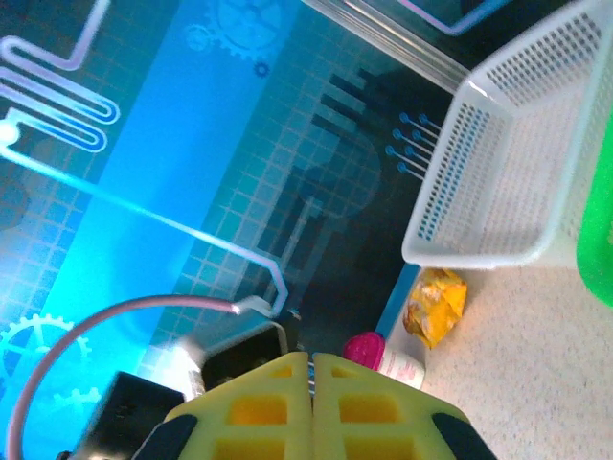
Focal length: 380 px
Roughly how far is pixel x=417, y=357 from pixel x=423, y=247 in the actual scene? Roughly is fine. Answer: 19 centimeters
Measured from the camera, is pixel x=423, y=247 farther than pixel x=556, y=389? Answer: yes
Please determine how far apart pixel x=556, y=389 and pixel x=161, y=346 are. Roughly is fine. Answer: 62 centimeters
What depth does the camera see pixel x=530, y=285 at? Roughly is fine. Answer: 47 centimeters
